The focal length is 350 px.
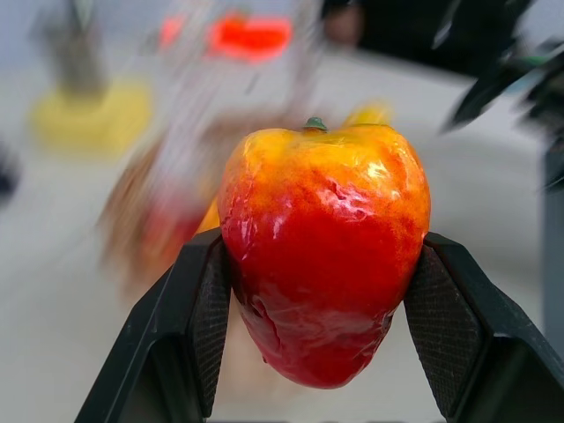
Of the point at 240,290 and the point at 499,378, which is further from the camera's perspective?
the point at 240,290

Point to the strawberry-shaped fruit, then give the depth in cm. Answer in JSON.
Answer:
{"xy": [325, 250], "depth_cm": 7.2}

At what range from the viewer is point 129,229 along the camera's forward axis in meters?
0.23

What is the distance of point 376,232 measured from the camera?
7.2cm

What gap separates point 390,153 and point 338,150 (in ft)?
0.04

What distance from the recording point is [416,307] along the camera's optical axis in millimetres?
85

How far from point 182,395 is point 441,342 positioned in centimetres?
5.2

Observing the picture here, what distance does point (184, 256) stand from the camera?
0.08 metres

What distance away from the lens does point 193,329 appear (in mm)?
63

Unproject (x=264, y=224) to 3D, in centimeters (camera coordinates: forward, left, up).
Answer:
(7.4, 0.4, -0.2)

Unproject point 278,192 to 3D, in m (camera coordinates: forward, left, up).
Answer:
(0.074, 0.001, 0.004)

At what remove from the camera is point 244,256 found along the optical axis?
0.257ft

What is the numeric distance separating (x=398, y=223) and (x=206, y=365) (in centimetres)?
4.9

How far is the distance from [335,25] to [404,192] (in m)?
0.89

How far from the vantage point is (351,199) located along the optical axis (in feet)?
0.23

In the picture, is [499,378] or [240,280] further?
[240,280]

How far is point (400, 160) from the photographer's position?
0.08 m
